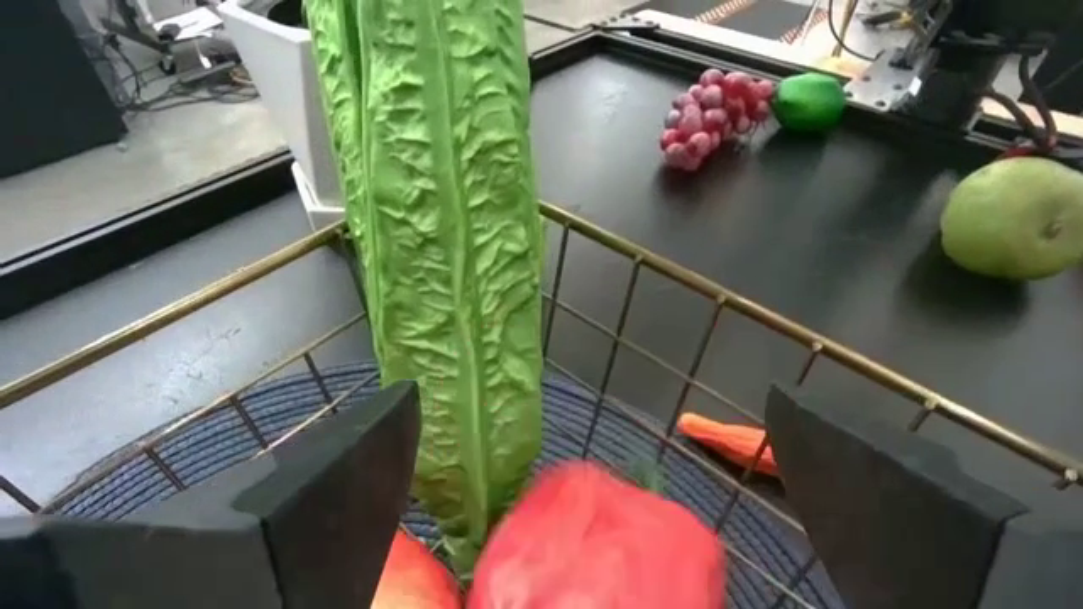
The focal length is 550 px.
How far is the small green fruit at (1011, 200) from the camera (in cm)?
32.8
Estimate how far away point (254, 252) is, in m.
0.36
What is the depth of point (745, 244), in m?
0.38
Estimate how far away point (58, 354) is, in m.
0.30
